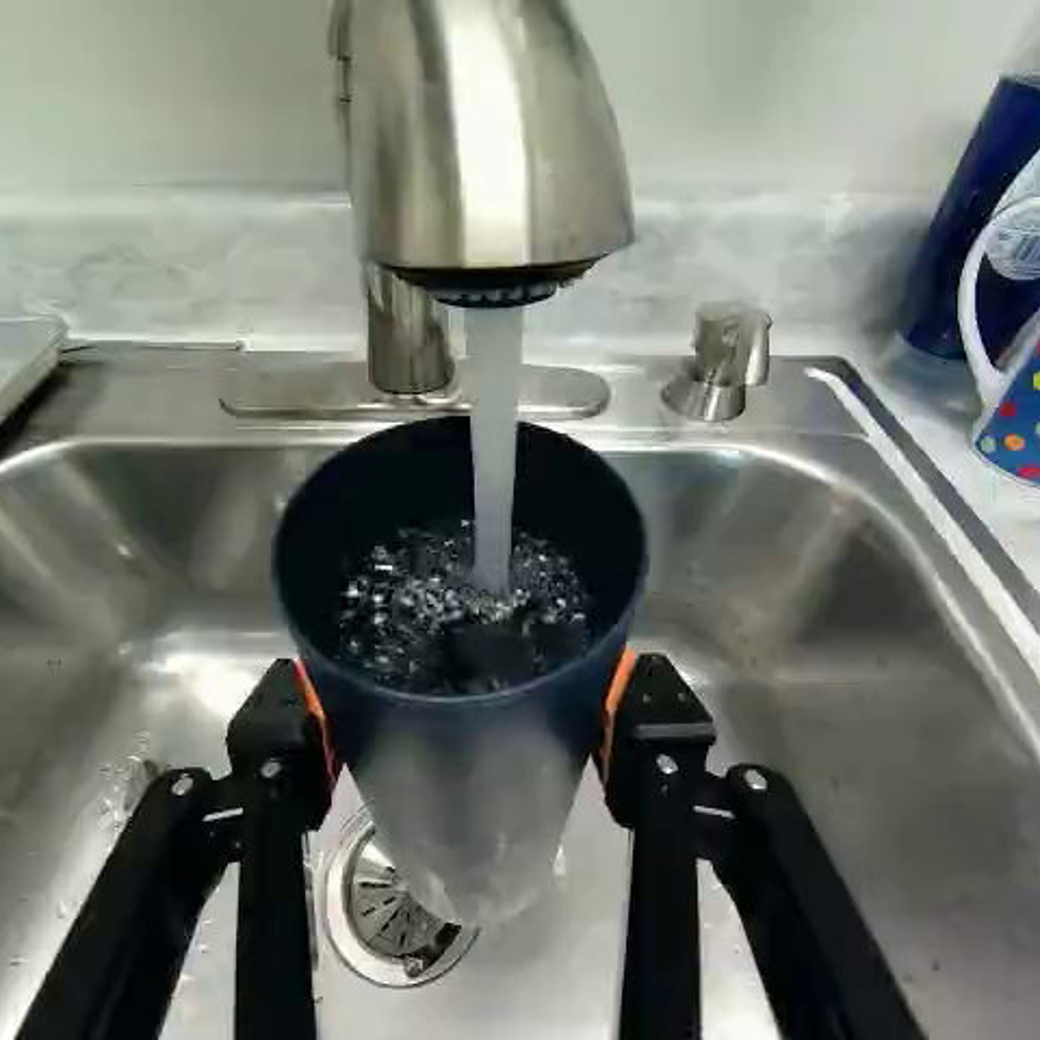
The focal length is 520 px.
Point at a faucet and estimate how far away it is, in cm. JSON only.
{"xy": [490, 193], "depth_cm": 8.1}
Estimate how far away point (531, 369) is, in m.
0.345
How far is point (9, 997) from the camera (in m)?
0.285
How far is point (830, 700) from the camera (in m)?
0.279
